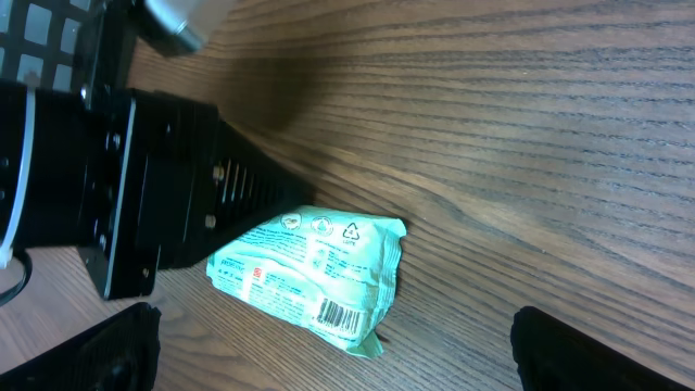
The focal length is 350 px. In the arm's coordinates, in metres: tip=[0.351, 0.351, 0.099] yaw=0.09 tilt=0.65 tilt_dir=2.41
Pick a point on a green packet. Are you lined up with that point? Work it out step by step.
Green packet: at (310, 266)
Spot straight below the gripper: (436, 265)
Error right in the picture: about -0.061 m
Error up in the picture: about -0.001 m
Picture right, in the arm's axes = (cos(yaw), sin(yaw)) = (cos(0.09), sin(0.09)) = (0.996, 0.090)
Picture up, in the arm's axes = (-sin(yaw), cos(yaw)) = (-0.090, 0.996)
Move = error right * picture right + error up * picture up = -0.061 * (0.996, 0.090) + (-0.001) * (-0.090, 0.996) = (-0.061, -0.006) m
Goal = tip + move = (0.351, 0.351) + (-0.061, -0.006) = (0.290, 0.345) m
Length of the move = sqrt((-0.061)^2 + (-0.006)^2) = 0.061 m
Lined up (within 0.02 m)? 0.061 >= 0.02, so no
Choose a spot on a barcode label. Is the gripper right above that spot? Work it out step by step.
Barcode label: at (339, 318)
Spot straight below the gripper: (436, 265)
Error right in the picture: about -0.045 m
Error up in the picture: about -0.028 m
Picture right, in the arm's axes = (cos(yaw), sin(yaw)) = (cos(0.09), sin(0.09)) = (0.996, 0.090)
Picture up, in the arm's axes = (-sin(yaw), cos(yaw)) = (-0.090, 0.996)
Move = error right * picture right + error up * picture up = -0.045 * (0.996, 0.090) + (-0.028) * (-0.090, 0.996) = (-0.042, -0.032) m
Goal = tip + move = (0.351, 0.351) + (-0.042, -0.032) = (0.309, 0.319) m
Length of the move = sqrt((-0.042)^2 + (-0.032)^2) = 0.053 m
Lined up (within 0.02 m)? 0.053 >= 0.02, so no
